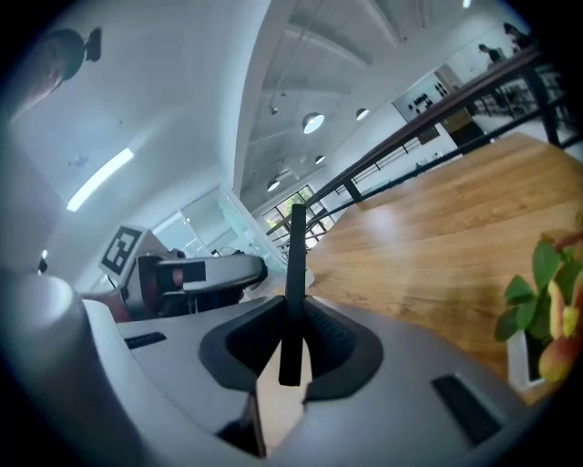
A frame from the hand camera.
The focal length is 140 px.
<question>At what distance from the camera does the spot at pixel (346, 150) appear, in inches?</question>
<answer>Its depth is about 209.7 in.</answer>
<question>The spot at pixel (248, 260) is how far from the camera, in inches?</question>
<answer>I'd say 5.1 in.</answer>
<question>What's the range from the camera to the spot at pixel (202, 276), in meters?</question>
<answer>The spot at pixel (202, 276) sits about 0.106 m away.</answer>
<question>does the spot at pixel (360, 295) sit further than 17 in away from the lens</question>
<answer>No</answer>
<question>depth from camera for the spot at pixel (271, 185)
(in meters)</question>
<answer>Roughly 4.977 m from the viewpoint.</answer>
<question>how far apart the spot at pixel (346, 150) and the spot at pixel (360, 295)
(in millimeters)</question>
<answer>Roughly 6630 mm in a straight line.</answer>
